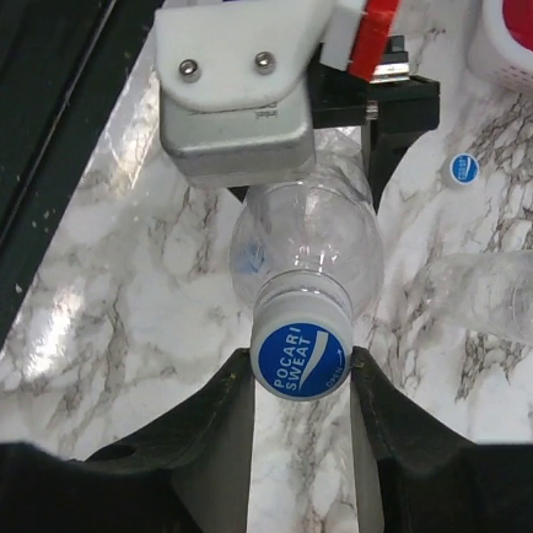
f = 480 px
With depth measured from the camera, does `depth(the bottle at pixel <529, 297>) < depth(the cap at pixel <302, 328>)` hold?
no

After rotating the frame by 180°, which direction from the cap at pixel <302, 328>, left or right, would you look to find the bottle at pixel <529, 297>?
left

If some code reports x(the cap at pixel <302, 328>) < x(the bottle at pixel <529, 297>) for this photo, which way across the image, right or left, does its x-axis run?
right

